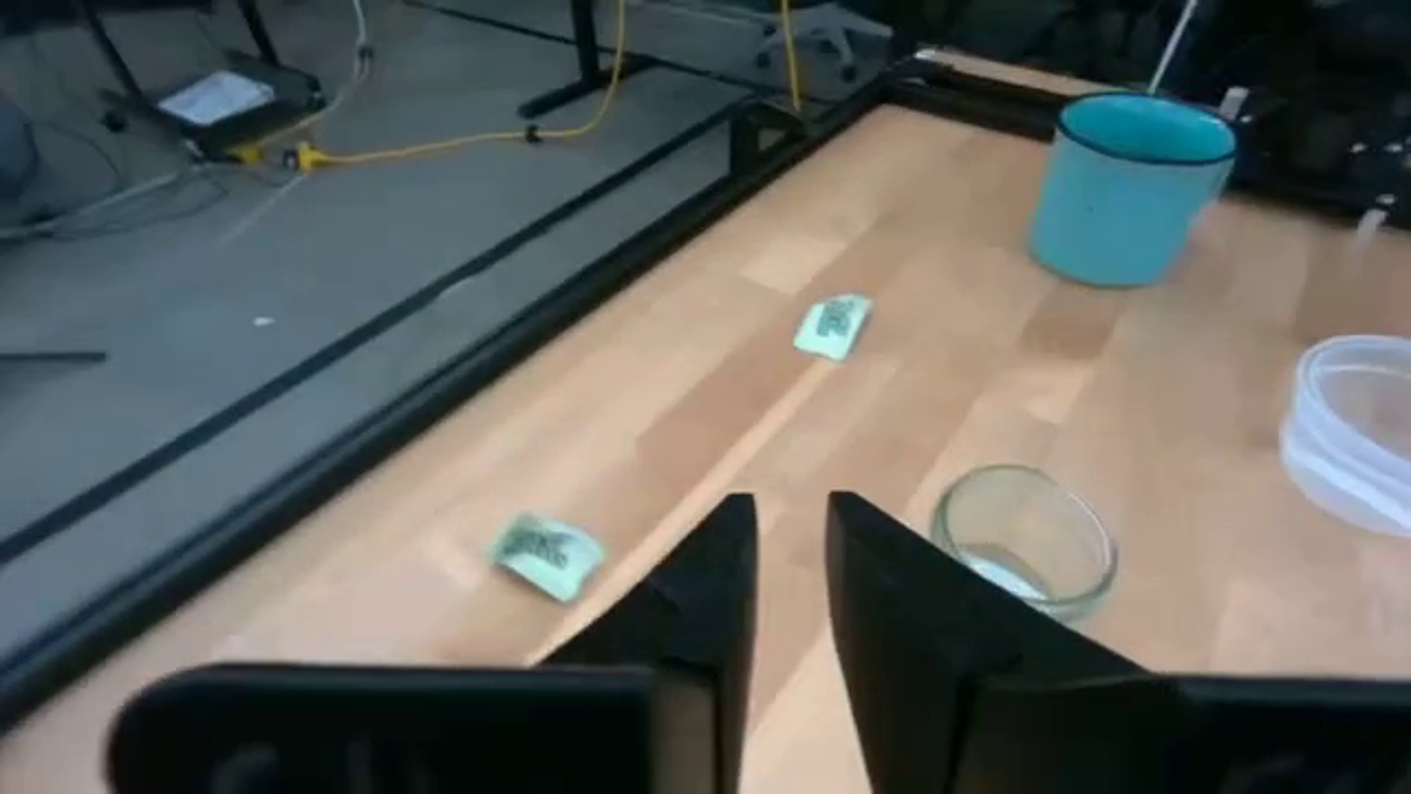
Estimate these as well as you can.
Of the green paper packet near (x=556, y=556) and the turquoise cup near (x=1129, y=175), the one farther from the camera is the turquoise cup.
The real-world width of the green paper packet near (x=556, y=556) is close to 32 mm.
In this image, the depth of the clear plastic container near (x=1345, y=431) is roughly 323 mm.
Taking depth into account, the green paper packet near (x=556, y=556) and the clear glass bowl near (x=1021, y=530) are 210 mm apart.
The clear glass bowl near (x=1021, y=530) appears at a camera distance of 309 mm.
